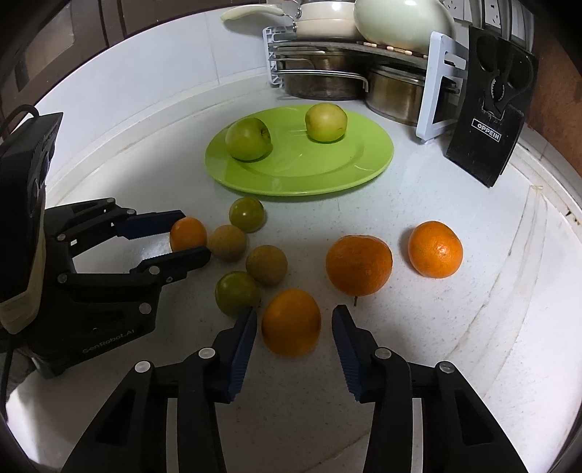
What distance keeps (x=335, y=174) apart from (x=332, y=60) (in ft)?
0.924

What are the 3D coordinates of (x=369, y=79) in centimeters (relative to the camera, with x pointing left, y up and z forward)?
(-12.9, 29.3, 28.5)

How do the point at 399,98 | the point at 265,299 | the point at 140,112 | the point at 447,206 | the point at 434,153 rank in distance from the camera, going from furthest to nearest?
the point at 140,112, the point at 399,98, the point at 434,153, the point at 447,206, the point at 265,299

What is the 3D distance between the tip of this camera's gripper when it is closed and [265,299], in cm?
2.7

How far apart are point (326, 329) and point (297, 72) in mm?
391

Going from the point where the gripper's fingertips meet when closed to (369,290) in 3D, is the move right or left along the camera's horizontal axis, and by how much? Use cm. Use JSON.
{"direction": "right", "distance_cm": 4.2}

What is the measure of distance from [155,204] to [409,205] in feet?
0.883

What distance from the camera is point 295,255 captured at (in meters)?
0.165

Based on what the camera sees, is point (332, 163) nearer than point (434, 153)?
Yes

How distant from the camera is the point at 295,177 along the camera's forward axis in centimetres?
20.5

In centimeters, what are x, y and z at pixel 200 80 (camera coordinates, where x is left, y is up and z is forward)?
(20.6, 37.8, 36.1)

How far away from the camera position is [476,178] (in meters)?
0.211

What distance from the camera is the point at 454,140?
212mm

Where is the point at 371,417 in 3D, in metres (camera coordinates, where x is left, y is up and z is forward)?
(-0.045, -0.096, 0.097)

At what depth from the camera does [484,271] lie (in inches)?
5.56

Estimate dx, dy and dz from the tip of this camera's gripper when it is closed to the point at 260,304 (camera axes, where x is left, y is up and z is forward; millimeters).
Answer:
(23, 1, 16)

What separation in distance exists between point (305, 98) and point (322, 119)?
22.3 cm

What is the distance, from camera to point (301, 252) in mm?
167

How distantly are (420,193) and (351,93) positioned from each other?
29.1cm

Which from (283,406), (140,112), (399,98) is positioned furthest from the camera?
(140,112)

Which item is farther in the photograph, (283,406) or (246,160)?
(246,160)

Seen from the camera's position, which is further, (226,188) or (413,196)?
(226,188)

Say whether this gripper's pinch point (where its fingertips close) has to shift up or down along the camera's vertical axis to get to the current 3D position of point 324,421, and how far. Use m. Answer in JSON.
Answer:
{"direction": "down", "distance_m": 0.060}

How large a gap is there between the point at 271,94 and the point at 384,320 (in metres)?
0.503

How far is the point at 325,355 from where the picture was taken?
0.123 m

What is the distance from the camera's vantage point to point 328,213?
0.615 feet

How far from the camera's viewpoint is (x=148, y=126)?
1.164 feet
